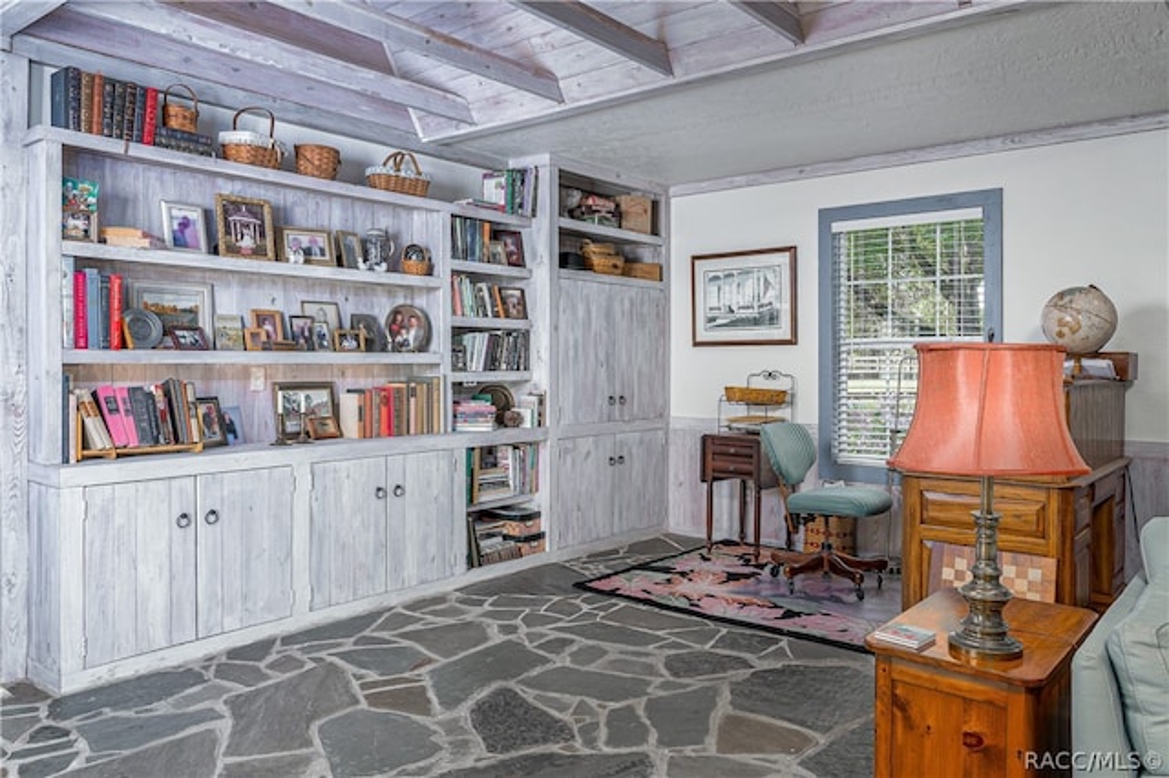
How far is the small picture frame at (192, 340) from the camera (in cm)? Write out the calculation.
Opposite edges: (170, 339), (208, 339)
True size ≈ 17.3 cm
Apparent size = 208 − 170 = 38 px
Focal length ≈ 880 px
Distance from the camera = focal length × true size / apparent size = 880 × 17.3 / 38 = 400.6 cm
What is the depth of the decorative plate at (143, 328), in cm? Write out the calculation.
Opposite edges: (141, 308), (141, 349)
True size ≈ 17.8 cm
Apparent size = 349 − 308 = 41 px
Distance from the camera = focal length × true size / apparent size = 880 × 17.8 / 41 = 382.0 cm
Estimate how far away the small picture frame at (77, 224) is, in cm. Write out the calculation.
Opposite edges: (61, 226), (98, 226)
True size ≈ 15.1 cm
Apparent size = 98 − 61 = 37 px
Distance from the camera = focal length × true size / apparent size = 880 × 15.1 / 37 = 359.1 cm
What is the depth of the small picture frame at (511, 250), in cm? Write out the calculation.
Opposite edges: (509, 230), (509, 266)
True size ≈ 22.6 cm
Apparent size = 266 − 230 = 36 px
Distance from the camera = focal length × true size / apparent size = 880 × 22.6 / 36 = 552.4 cm
